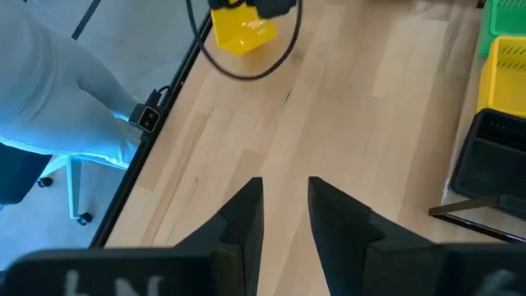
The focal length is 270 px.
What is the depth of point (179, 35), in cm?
184.8
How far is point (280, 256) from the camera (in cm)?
43.3
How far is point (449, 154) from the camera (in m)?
0.426
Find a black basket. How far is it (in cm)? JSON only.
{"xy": [490, 168], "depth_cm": 36.0}
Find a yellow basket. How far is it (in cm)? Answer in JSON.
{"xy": [243, 32], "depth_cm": 53.0}
